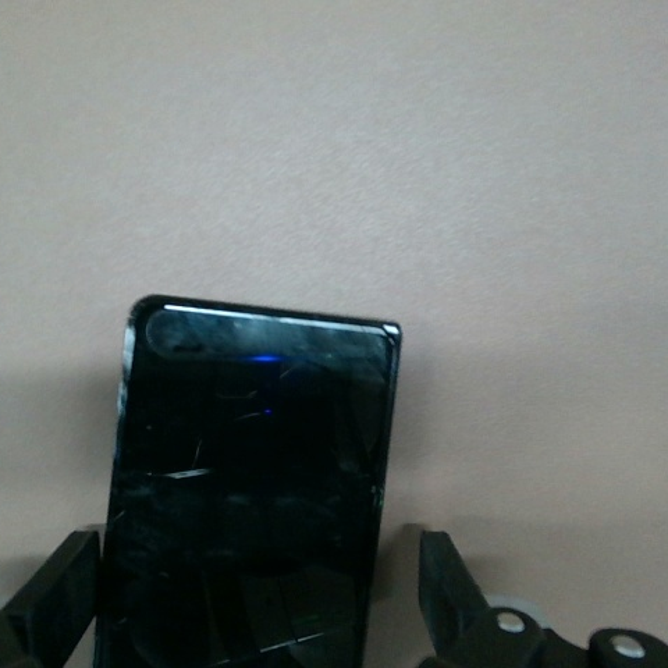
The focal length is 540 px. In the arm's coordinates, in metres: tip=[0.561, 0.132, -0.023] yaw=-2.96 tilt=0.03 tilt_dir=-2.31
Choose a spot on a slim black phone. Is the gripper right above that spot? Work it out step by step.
Slim black phone: at (249, 486)
Going straight down, the gripper lands at: (261, 543)
Offset right in the picture ≈ -0.001 m
Offset up in the picture ≈ 0.027 m
Picture right, in the arm's axes = (cos(yaw), sin(yaw)) = (cos(-2.96), sin(-2.96)) = (-0.984, -0.181)
Picture up, in the arm's axes = (-sin(yaw), cos(yaw)) = (0.181, -0.984)
Move = offset right × picture right + offset up × picture up = -0.001 × (-0.984, -0.181) + 0.027 × (0.181, -0.984) = (0.006, -0.026) m
Target = tip + move = (0.561, 0.132) + (0.006, -0.026) = (0.567, 0.106) m
Length of the move = √(0.006² + (-0.026)²) = 0.027 m
Lined up (within 0.02 m)? 0.027 ≥ 0.02, so no
